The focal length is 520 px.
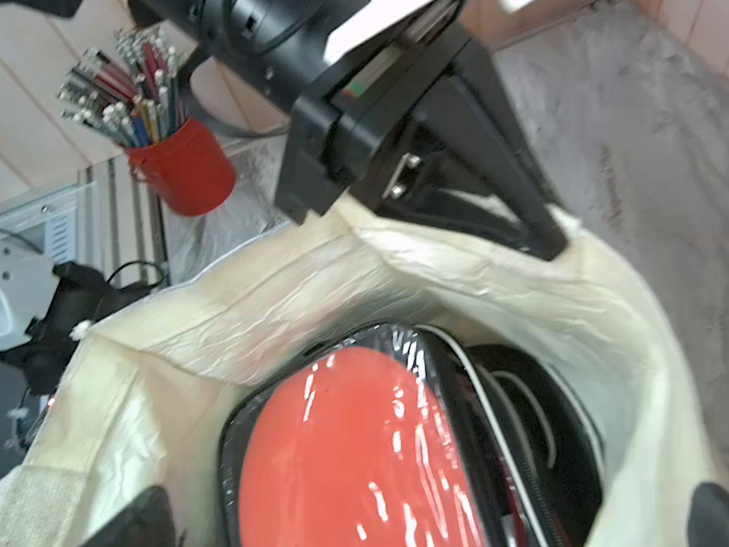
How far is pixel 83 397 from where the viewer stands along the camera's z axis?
0.995 ft

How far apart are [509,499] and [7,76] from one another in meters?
0.679

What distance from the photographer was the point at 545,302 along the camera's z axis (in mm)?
250

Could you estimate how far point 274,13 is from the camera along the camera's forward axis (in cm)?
19.1

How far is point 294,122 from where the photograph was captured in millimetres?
182

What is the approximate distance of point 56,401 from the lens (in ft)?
0.972

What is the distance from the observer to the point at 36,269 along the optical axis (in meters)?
0.421

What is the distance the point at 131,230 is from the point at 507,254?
57.4cm

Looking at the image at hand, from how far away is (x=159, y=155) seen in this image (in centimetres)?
58.9

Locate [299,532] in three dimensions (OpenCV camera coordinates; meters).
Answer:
(-0.034, 0.137, 0.321)

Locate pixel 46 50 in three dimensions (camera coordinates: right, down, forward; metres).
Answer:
(-0.354, -0.239, 0.626)

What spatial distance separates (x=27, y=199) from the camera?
757 mm

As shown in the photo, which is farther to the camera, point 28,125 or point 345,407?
point 28,125

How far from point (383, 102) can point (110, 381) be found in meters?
0.223

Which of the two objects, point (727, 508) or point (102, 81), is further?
point (102, 81)

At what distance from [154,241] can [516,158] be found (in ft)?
1.861

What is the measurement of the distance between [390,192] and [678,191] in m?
0.473

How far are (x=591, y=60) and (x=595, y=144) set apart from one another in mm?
151

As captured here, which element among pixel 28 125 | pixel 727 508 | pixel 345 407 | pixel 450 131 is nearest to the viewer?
pixel 727 508

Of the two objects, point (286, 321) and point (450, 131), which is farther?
point (286, 321)

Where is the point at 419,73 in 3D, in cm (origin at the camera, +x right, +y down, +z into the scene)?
(2.0, -6.7, 17.8)

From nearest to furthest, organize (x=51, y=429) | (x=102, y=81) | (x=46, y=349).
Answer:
1. (x=51, y=429)
2. (x=46, y=349)
3. (x=102, y=81)

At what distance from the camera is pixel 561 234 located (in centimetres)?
20.4
